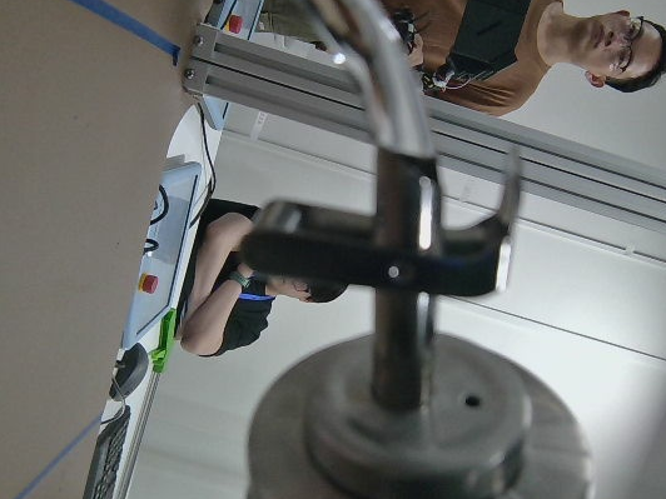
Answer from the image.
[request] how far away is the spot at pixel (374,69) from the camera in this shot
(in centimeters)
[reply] 14.1cm.
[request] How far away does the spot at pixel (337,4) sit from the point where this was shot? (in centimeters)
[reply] 13.8cm.
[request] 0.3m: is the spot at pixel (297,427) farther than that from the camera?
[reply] No.
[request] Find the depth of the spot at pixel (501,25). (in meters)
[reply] 1.161m.
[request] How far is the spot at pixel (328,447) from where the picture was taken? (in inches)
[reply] 6.3in.
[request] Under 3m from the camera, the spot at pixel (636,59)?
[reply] Yes.
